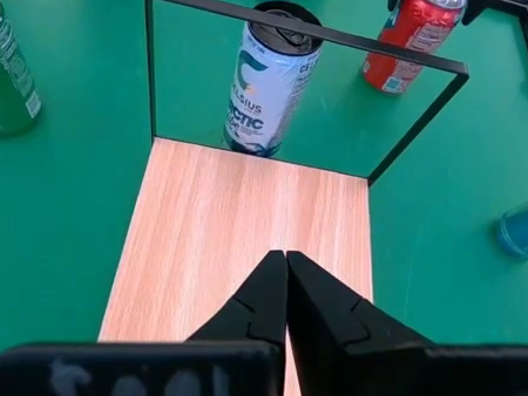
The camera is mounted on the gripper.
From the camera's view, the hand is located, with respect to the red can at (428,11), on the left.
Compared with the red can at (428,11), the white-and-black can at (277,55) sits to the left in the photo.
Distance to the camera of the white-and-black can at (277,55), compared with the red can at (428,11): closer.
